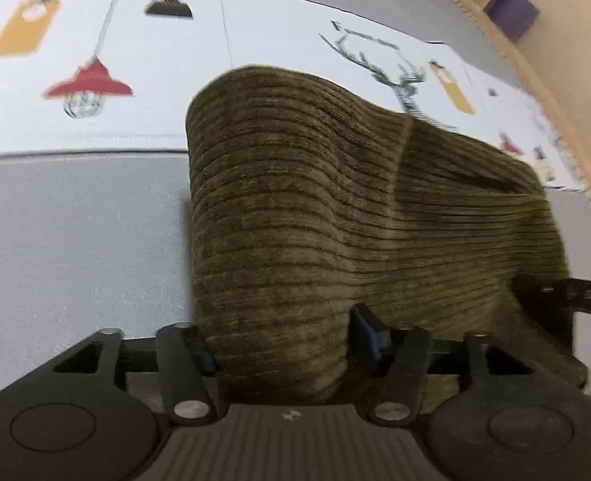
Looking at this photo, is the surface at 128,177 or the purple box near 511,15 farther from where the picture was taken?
purple box near 511,15
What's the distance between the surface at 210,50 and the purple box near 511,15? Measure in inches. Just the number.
53.9
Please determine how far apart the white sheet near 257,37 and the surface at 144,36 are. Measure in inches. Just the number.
5.1
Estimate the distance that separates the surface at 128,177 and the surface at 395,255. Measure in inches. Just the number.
6.9
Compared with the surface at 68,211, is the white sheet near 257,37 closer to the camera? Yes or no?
No
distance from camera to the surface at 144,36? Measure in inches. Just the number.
10.6
